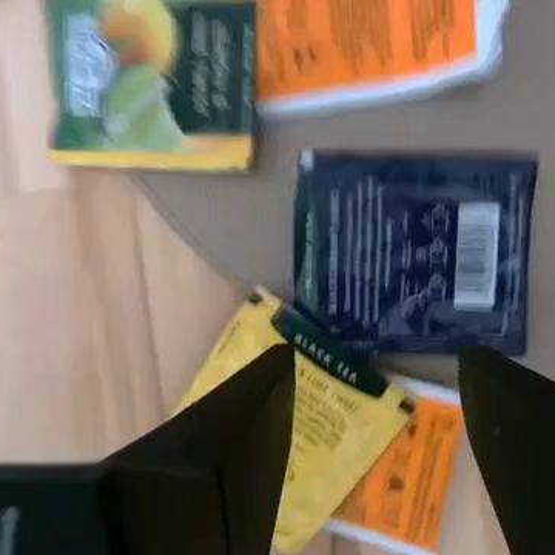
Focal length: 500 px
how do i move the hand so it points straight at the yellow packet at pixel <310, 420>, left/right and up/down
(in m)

0.018 m left and 0.043 m down to line up with the yellow packet at pixel <310, 420>.

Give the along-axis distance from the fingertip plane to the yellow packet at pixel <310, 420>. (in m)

0.042 m more.

